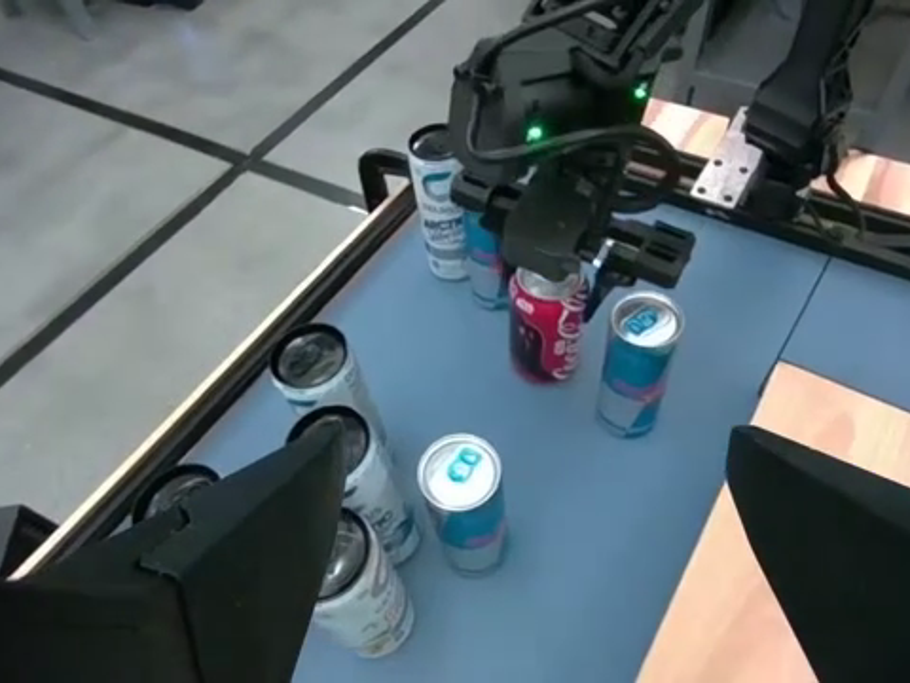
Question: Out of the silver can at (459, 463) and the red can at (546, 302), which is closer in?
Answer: Looks like the silver can.

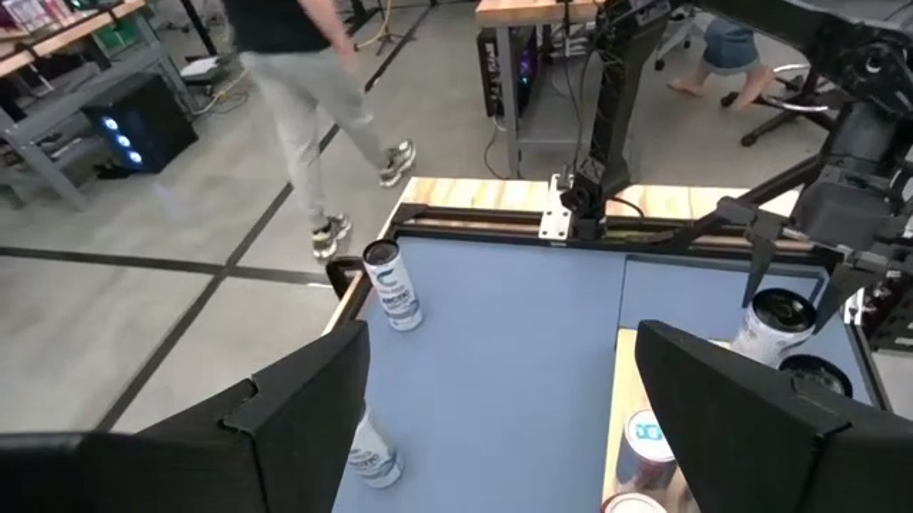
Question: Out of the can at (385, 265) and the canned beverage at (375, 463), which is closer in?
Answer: Looks like the canned beverage.

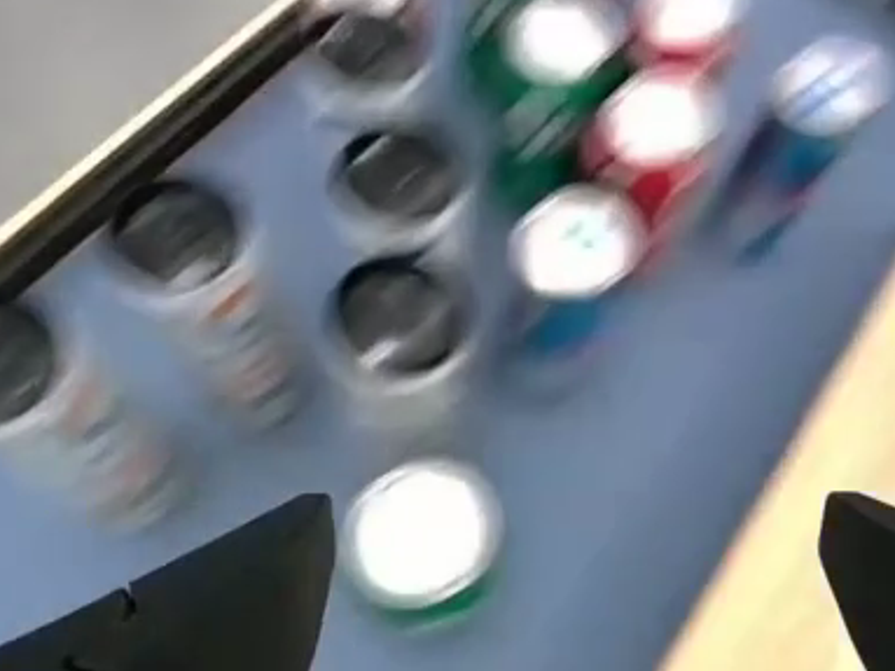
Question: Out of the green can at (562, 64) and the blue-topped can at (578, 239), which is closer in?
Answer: Looks like the blue-topped can.

